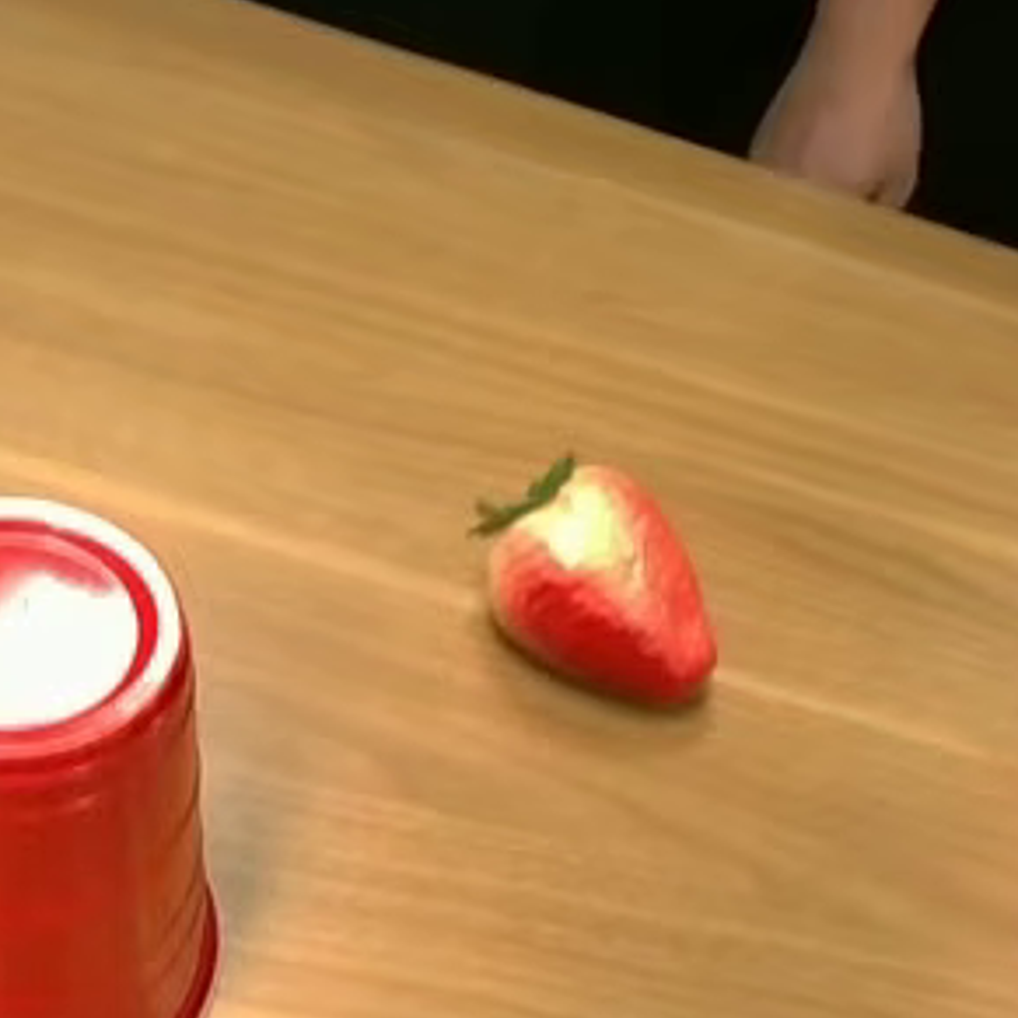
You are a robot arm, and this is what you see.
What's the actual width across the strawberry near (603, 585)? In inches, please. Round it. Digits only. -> 2
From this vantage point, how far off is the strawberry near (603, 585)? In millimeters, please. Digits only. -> 388
